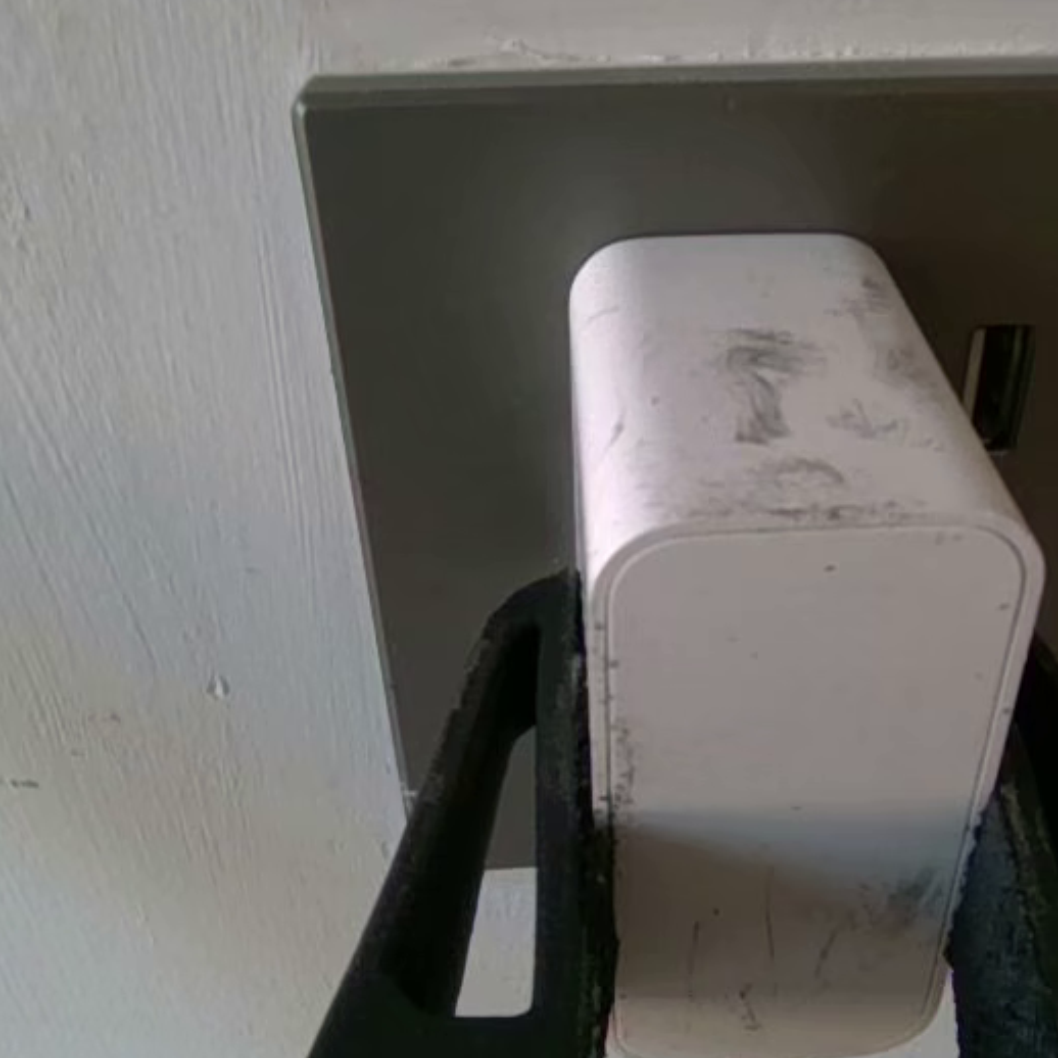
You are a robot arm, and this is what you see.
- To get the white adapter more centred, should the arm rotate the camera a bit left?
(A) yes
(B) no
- (B) no
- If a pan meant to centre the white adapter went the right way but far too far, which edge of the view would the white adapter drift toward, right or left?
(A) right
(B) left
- (B) left
